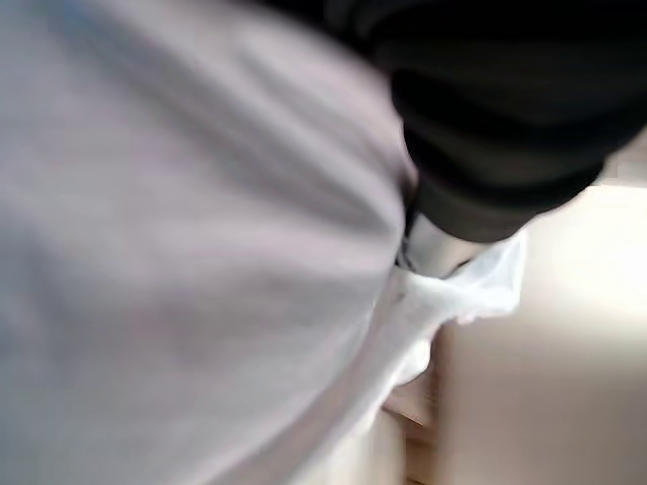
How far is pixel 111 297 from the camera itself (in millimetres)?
84

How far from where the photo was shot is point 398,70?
0.06 m

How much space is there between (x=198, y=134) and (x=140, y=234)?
3.0 cm

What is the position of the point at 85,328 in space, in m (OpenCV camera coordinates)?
(-0.062, 0.023, 0.084)

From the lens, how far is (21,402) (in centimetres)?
8.0

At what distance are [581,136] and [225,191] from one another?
0.08 meters

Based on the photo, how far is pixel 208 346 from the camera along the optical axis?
0.09m

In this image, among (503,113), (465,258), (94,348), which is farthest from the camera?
(465,258)

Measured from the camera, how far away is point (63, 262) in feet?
0.26

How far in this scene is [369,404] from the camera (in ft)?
0.35

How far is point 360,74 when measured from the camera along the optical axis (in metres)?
0.08

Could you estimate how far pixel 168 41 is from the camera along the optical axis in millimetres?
73

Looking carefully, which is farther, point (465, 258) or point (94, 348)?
point (465, 258)

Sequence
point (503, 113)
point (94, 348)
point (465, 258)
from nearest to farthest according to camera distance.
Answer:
1. point (503, 113)
2. point (94, 348)
3. point (465, 258)

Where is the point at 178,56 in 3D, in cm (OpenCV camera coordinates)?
(-3.2, -4.1, 7.5)

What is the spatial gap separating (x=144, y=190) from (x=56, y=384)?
0.183 ft

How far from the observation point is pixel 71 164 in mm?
80

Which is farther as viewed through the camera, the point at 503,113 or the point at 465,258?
the point at 465,258

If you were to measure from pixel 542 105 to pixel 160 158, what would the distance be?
0.09 meters

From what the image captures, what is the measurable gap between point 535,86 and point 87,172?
100 mm

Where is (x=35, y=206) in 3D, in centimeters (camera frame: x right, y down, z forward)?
(-6.8, -0.8, 7.8)

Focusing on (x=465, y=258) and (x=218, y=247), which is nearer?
(x=218, y=247)

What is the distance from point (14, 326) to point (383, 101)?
4.37 inches
